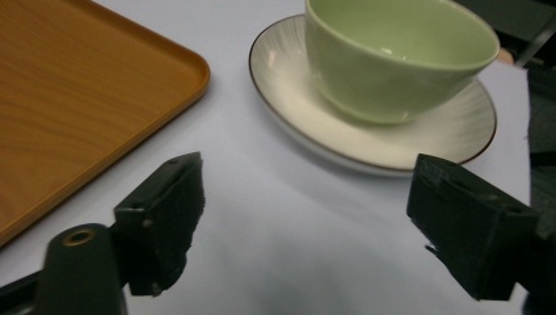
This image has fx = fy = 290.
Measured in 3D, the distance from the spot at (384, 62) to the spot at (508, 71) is 26.2 centimeters.
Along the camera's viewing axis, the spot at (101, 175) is 16.5 centimeters out.
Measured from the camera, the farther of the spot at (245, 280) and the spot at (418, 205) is the spot at (245, 280).
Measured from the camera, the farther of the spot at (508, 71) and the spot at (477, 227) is the spot at (508, 71).
